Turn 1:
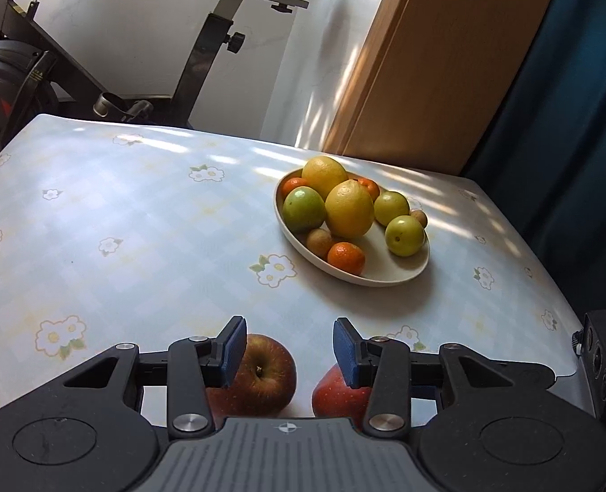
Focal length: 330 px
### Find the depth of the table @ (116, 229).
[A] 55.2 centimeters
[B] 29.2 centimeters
B

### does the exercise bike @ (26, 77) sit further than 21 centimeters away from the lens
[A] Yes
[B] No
A

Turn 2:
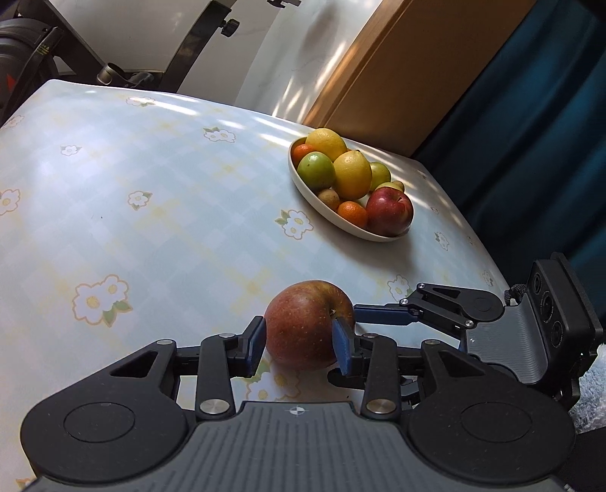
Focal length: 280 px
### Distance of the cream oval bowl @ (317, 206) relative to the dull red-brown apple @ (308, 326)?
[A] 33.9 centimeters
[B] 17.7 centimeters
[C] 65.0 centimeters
B

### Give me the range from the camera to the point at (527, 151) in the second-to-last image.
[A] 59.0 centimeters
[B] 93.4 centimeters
A

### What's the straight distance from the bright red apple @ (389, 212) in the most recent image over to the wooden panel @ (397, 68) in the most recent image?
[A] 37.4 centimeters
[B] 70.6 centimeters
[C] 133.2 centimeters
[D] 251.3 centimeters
A

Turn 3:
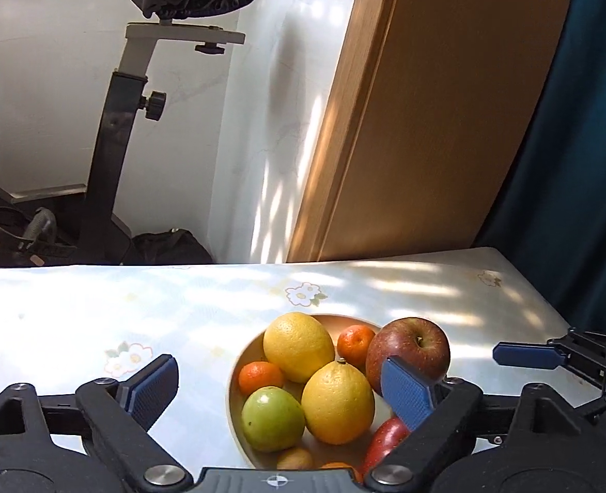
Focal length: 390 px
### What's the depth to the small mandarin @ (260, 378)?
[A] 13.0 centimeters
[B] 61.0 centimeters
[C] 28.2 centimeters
C

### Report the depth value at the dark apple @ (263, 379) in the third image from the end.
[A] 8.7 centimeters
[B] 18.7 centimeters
B

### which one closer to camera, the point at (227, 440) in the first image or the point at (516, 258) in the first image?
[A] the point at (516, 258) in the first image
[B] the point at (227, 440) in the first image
B

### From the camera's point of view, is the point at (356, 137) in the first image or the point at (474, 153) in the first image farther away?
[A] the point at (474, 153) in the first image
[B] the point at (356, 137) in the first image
A

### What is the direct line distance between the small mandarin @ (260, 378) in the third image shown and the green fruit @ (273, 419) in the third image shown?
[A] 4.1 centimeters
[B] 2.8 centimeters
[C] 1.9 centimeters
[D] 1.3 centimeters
A

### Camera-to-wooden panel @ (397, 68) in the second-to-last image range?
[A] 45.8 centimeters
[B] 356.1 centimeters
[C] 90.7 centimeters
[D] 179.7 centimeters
A

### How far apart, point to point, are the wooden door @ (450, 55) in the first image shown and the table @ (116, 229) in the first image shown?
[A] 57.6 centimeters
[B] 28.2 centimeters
A

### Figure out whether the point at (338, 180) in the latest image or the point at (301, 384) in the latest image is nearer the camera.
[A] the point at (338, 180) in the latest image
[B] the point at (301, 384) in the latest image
B

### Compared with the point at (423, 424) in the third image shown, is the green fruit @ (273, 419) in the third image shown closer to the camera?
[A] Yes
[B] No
B

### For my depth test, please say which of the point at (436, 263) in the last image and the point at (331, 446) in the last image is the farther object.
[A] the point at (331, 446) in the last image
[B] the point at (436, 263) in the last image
B

